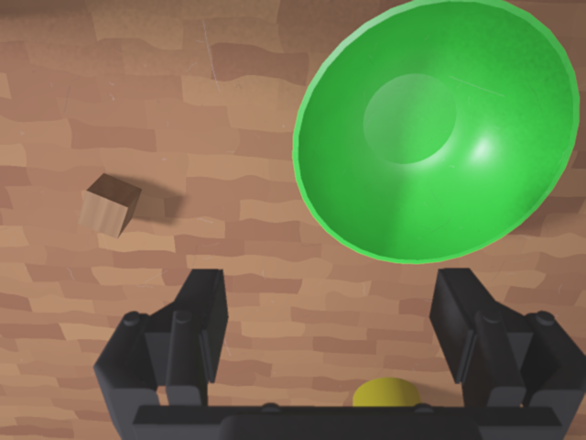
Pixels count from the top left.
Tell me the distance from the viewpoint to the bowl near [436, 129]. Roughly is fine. 28 cm
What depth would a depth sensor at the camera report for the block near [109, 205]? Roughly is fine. 29 cm
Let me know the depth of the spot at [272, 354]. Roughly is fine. 40 cm
